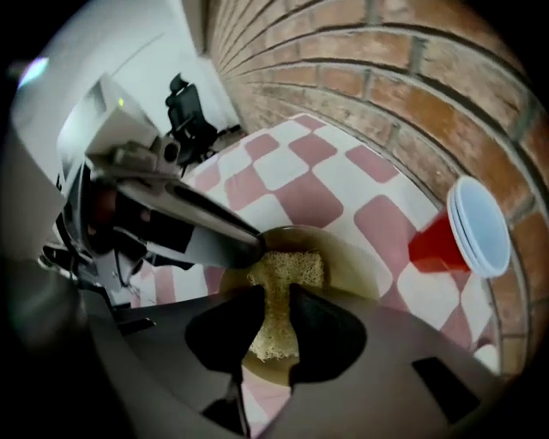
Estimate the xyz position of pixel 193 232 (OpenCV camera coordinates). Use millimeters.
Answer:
(-48, 7, 68)

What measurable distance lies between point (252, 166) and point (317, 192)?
0.134m

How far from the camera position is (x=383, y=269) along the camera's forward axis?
109mm

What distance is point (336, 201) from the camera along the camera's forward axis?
15.7 cm

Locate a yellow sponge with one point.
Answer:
(282, 273)

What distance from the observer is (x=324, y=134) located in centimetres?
22.5

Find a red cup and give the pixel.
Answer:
(447, 242)

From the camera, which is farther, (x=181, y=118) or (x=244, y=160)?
(x=181, y=118)

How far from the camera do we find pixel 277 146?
241 mm

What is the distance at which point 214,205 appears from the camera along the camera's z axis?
0.126 metres

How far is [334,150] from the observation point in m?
0.198

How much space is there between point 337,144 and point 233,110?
2.680m

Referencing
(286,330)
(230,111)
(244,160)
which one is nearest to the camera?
(286,330)

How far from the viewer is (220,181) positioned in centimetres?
24.0

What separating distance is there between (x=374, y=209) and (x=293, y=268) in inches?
4.81

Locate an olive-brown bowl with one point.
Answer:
[350, 251]

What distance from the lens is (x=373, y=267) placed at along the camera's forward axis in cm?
11.3

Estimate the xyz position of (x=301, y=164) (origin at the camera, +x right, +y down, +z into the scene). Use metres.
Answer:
(0.040, -0.092, 0.201)

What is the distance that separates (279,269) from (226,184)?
0.611 feet

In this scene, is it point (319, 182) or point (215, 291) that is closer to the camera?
point (215, 291)
